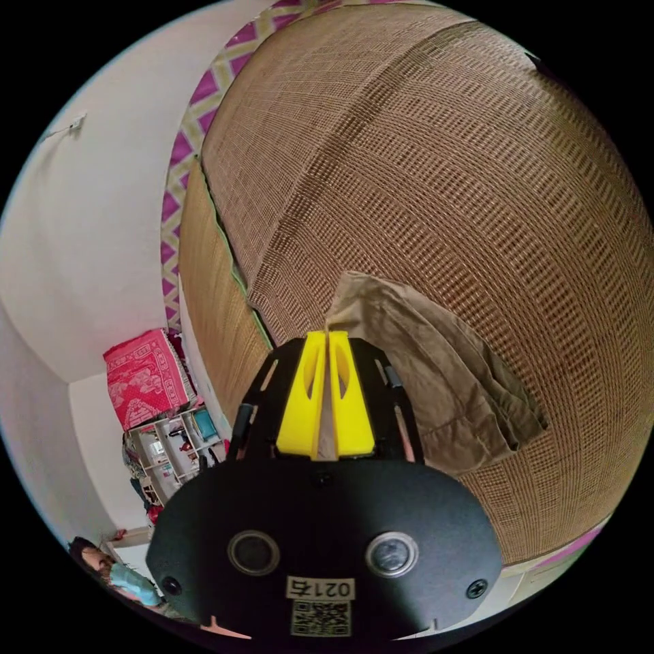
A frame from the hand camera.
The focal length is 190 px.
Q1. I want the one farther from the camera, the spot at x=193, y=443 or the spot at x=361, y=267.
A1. the spot at x=193, y=443

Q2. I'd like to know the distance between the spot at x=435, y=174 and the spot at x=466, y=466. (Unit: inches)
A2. 13.9 in

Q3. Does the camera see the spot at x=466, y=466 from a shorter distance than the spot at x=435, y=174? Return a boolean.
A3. false

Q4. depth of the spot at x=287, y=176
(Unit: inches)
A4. 11.6 in

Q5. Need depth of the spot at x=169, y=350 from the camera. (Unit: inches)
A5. 76.7 in

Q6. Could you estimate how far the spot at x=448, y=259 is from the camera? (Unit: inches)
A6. 6.5 in

